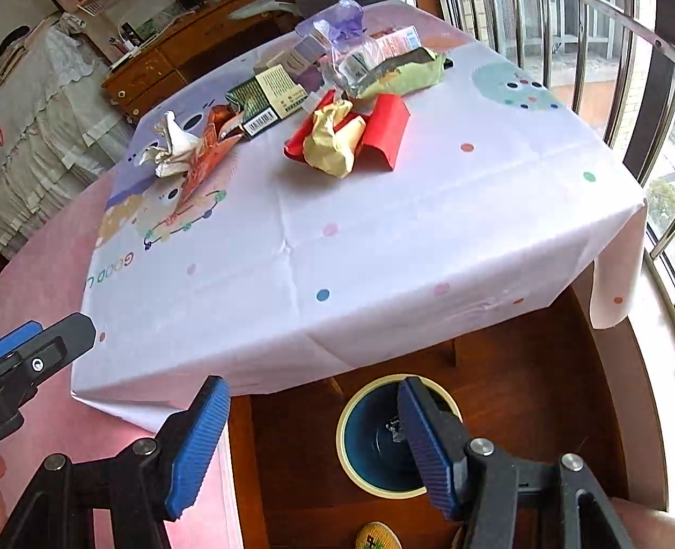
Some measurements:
Query: the green carton at (265,97) further than 30 inches from cam
Result: No
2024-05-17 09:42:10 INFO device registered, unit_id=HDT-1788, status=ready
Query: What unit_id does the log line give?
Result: HDT-1788
Query: Depth-wise, which is further back, the yellow paper ball at (332,139) or the spot at (241,28)?
Result: The spot at (241,28)
Query: the spot at (367,22) or the spot at (206,40) nearer to camera
Result: The spot at (367,22)
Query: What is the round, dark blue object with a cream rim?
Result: A bin
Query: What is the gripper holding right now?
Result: Nothing
Query: how far away is the spot at (315,63) from the camera in this shot
Result: 14.7 inches
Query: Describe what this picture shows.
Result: A gripper with blue pads faces a table with a pale, dotted cloth and a pile of crumpled wrappers and packaging, with a round bin on the wooden floor below.
